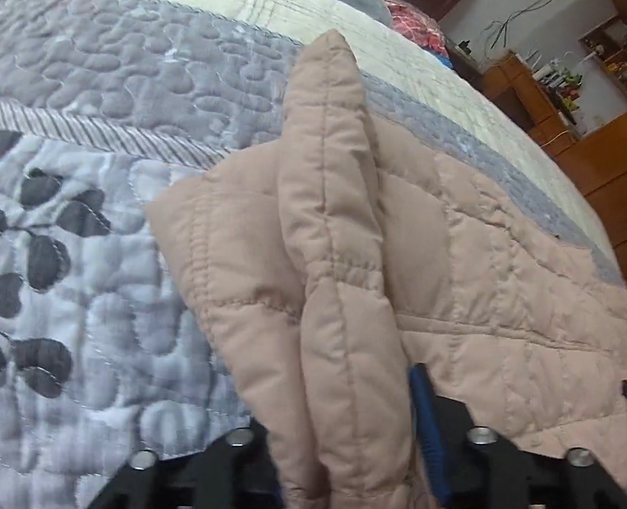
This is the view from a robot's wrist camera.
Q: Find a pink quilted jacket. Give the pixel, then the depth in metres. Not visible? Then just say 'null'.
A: (339, 254), 0.102 meters
